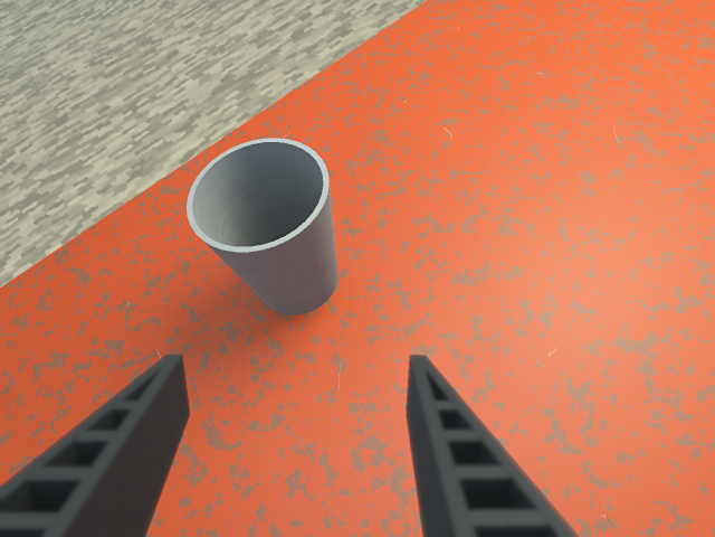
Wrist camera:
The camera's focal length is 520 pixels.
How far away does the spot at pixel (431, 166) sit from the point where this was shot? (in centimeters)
37.9 centimeters.
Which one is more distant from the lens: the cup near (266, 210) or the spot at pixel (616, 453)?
The cup near (266, 210).
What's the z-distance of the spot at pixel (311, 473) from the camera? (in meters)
0.278 meters.
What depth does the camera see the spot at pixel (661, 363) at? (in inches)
11.1 inches.
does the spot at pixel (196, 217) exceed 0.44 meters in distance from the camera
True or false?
False.
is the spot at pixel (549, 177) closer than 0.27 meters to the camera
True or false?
False.
